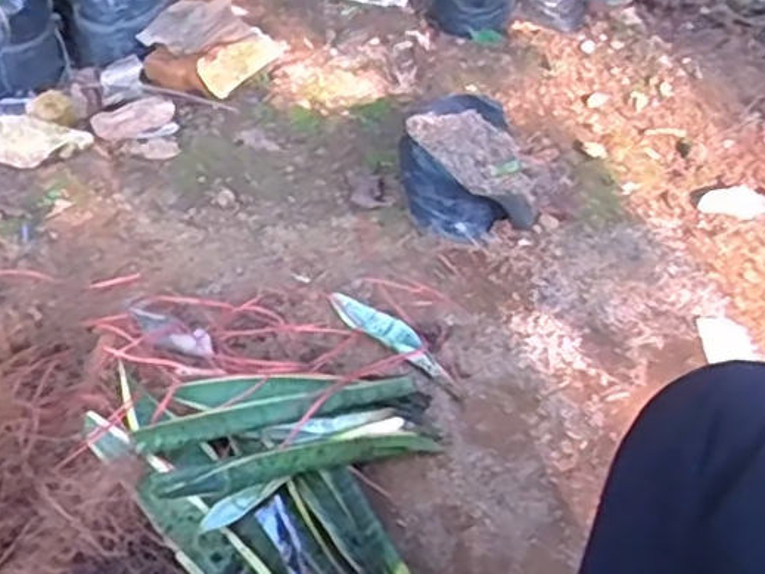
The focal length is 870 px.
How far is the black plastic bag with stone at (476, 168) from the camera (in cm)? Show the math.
Endpoints: (467, 93), (468, 243)
Actual size: about 20.3 cm
Size in the image = sqrt((468 - 467)^2 + (243 - 93)^2) = 150 px
Distance from the camera = focal length * actual size / size in the image = 870 * 20.3 / 150 = 117.7 cm
